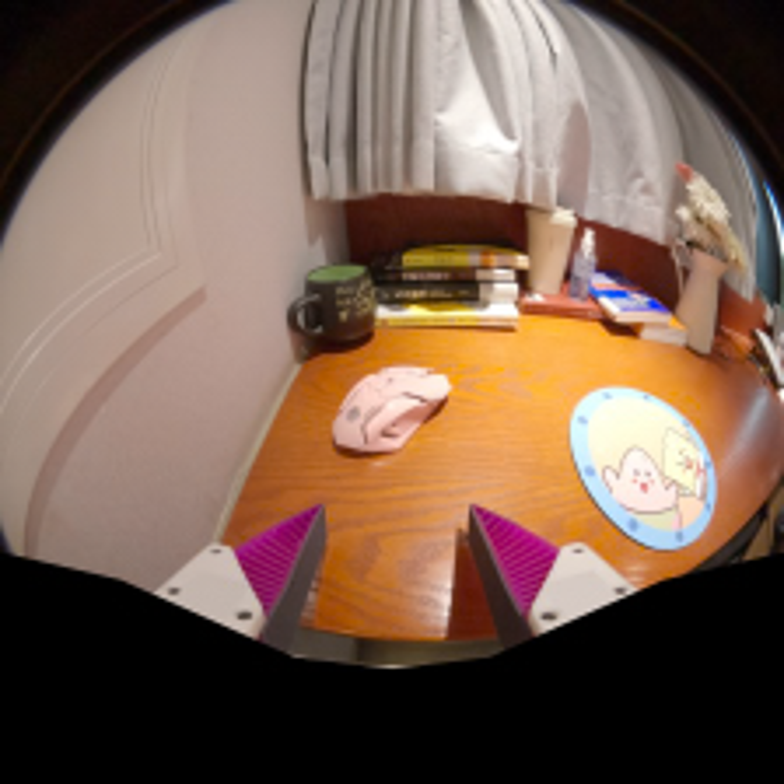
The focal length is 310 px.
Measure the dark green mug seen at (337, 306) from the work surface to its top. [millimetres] 98 millimeters.
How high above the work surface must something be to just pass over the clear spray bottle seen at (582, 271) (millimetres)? 148 millimeters.
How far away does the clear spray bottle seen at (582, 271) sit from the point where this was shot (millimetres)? 418 millimeters.
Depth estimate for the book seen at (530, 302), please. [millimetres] 454 millimeters.
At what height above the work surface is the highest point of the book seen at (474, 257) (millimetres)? 96 millimeters.
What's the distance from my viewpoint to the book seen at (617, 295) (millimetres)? 428 millimeters.
